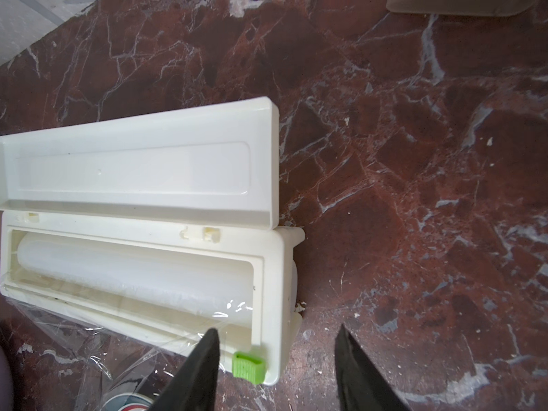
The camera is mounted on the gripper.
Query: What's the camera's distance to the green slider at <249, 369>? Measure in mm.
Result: 141 mm
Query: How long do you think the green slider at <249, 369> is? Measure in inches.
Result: 0.9 in
